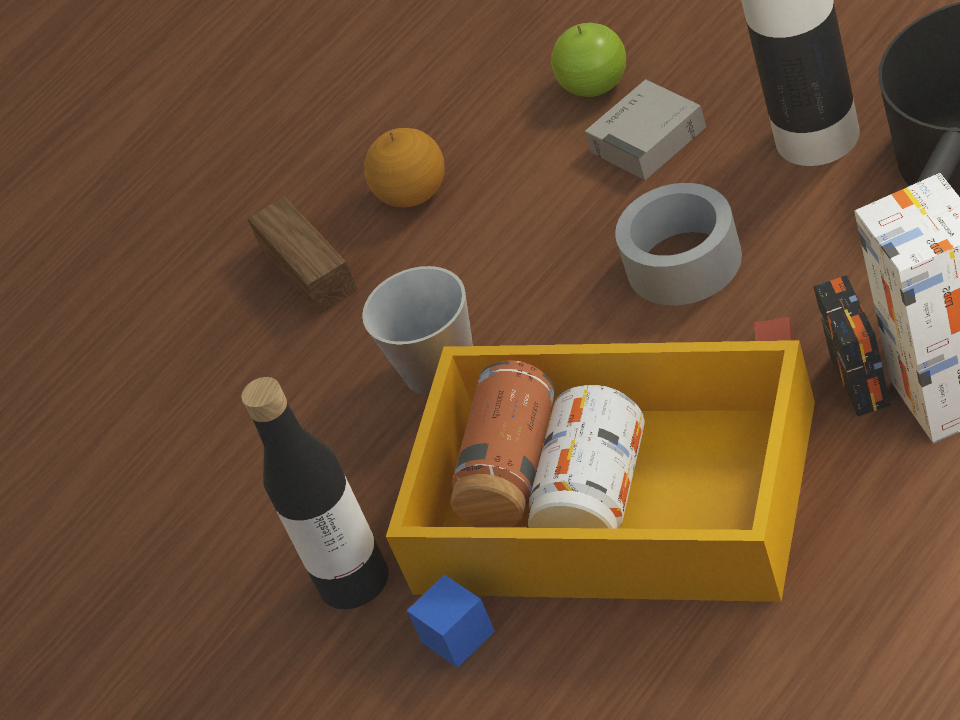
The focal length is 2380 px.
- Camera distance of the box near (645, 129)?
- 7 ft
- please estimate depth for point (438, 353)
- 7 ft
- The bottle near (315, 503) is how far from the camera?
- 6 ft
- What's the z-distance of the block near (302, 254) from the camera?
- 7 ft
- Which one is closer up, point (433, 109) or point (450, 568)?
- point (450, 568)
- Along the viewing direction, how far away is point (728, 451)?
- 6 ft
